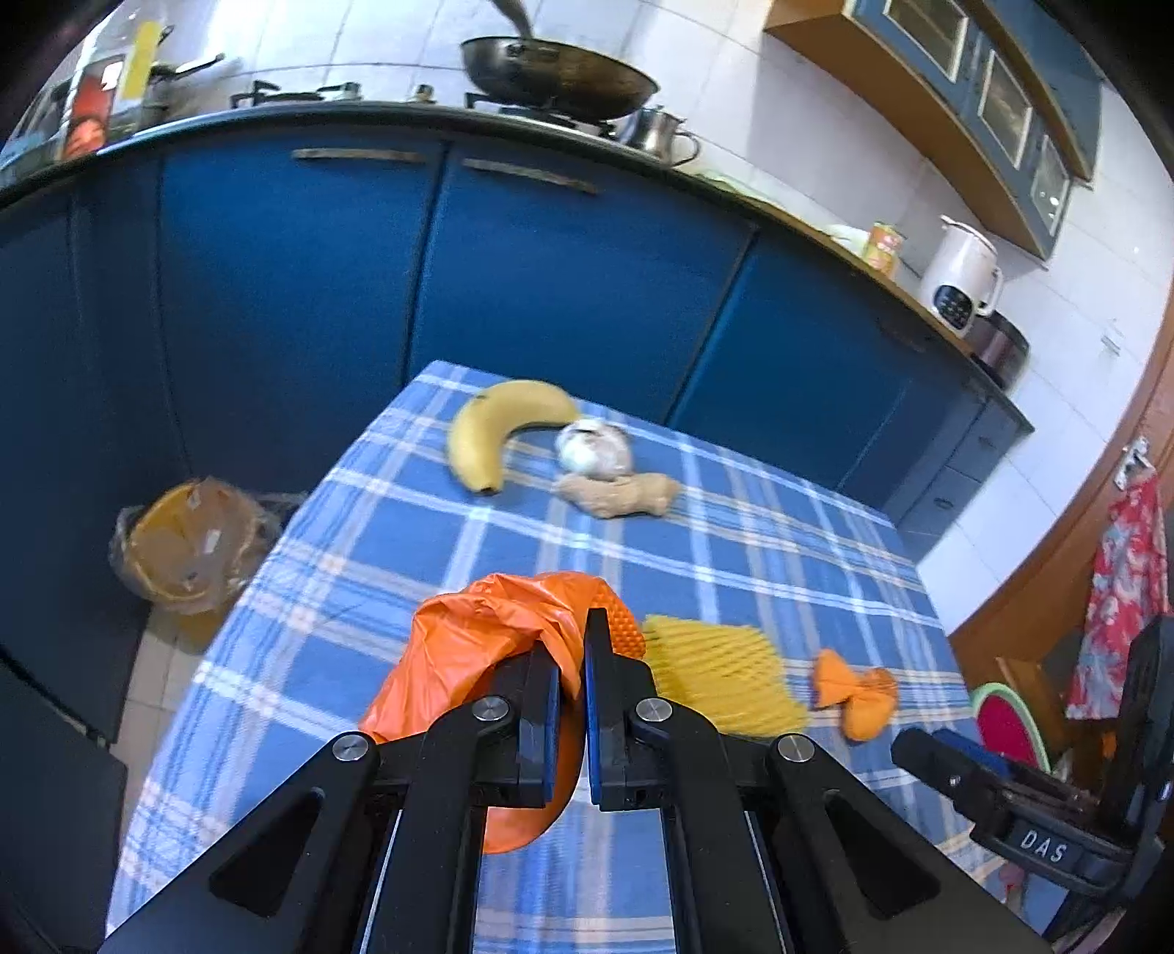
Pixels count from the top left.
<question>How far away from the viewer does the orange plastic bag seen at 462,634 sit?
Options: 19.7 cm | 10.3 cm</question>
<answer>10.3 cm</answer>
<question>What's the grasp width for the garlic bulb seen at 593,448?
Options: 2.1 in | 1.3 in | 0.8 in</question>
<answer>2.1 in</answer>
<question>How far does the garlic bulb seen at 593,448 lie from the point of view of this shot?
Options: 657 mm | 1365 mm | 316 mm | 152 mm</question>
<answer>316 mm</answer>
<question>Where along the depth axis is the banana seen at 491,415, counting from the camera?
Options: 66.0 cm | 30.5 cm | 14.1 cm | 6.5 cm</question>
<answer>30.5 cm</answer>
